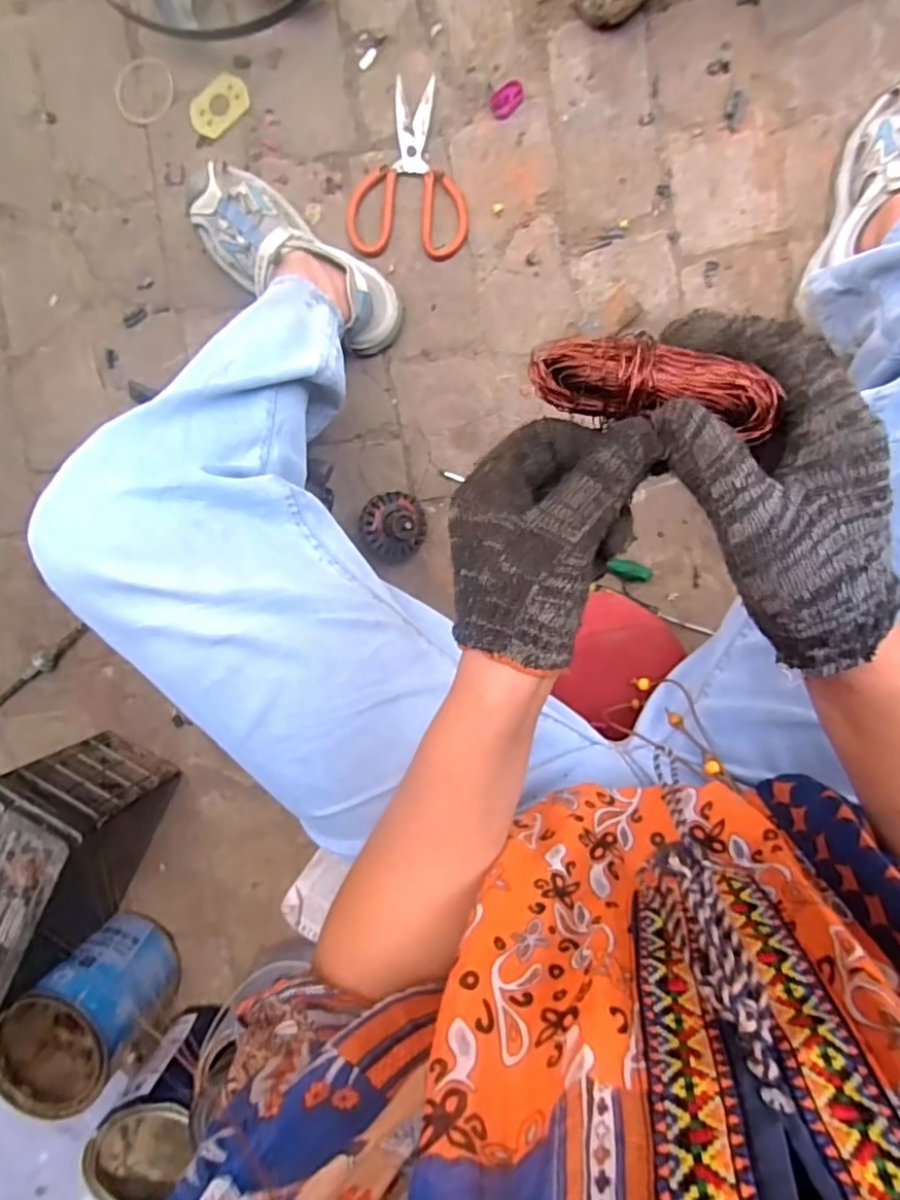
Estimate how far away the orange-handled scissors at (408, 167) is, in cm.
72.0
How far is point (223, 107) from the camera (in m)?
0.72
